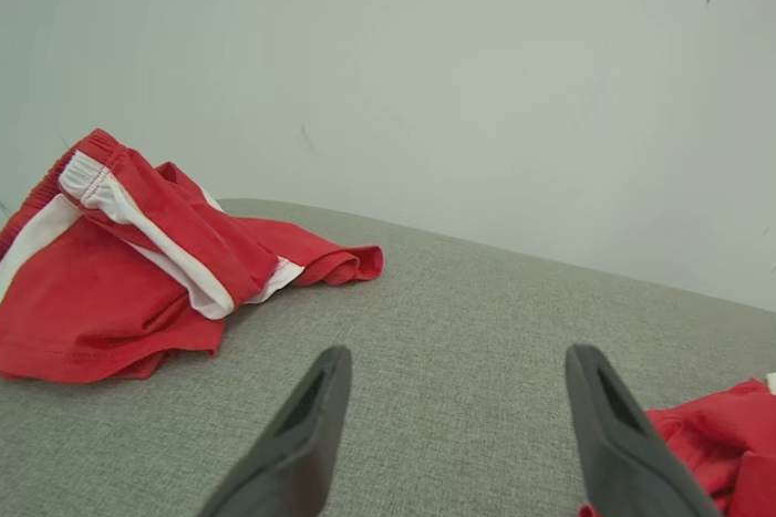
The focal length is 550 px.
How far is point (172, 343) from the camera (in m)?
0.248
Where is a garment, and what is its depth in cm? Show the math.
Pixel: (104, 283)
Edge pixels: (81, 141), (179, 349)
Apparent size = √((179 − 81)² + (349 − 141)²) = 230 px
Actual size ≈ 10.5 cm
Distance = focal length × actual size / apparent size = 550 × 10.5 / 230 = 25.1 cm
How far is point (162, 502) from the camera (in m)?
0.198
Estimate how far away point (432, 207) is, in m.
0.615
